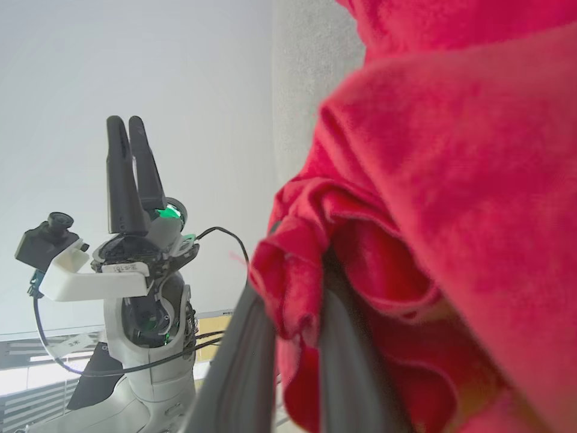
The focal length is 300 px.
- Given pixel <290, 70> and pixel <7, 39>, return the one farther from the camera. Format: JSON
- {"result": "pixel <7, 39>"}
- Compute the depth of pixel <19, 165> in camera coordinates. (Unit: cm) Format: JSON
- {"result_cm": 58.8}
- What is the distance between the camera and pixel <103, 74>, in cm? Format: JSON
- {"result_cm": 56.7}
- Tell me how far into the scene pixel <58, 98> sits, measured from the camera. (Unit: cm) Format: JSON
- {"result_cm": 56.6}
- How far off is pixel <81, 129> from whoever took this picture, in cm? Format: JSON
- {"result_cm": 59.2}
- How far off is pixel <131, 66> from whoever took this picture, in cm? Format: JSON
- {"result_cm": 57.1}
